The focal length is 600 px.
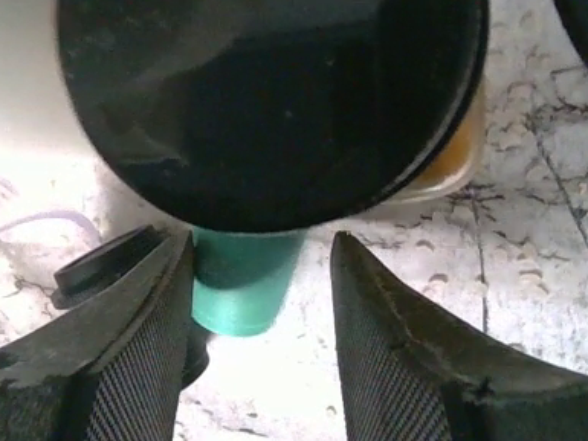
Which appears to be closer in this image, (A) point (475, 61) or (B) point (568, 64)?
(A) point (475, 61)

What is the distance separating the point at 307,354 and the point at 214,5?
0.134 meters

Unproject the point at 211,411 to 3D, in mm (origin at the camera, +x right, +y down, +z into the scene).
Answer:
(-25, 58, 186)

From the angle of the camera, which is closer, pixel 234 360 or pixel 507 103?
pixel 507 103

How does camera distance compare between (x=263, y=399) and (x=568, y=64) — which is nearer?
(x=568, y=64)

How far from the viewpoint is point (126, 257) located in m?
0.152

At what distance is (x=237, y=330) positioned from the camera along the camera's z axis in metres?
0.146

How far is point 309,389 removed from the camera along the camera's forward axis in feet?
0.575

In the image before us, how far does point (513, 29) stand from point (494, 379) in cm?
10.4

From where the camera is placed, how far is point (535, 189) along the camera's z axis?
0.149 metres

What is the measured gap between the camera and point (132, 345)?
0.082 meters

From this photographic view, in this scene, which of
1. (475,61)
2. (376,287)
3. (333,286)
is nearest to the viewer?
(475,61)

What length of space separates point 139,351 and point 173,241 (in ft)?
0.162

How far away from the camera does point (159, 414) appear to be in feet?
0.341

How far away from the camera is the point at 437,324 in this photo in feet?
0.301

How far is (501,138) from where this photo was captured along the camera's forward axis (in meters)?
0.149

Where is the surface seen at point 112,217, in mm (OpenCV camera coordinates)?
(-56, -1, 184)

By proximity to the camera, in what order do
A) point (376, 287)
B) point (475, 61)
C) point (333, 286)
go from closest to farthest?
point (475, 61)
point (376, 287)
point (333, 286)

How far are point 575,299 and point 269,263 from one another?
0.251 feet

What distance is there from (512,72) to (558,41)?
0.012 m

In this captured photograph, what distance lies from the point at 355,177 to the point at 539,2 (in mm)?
109

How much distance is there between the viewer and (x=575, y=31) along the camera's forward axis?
0.065m

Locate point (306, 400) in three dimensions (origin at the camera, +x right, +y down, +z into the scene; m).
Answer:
(0.003, 0.051, 0.176)
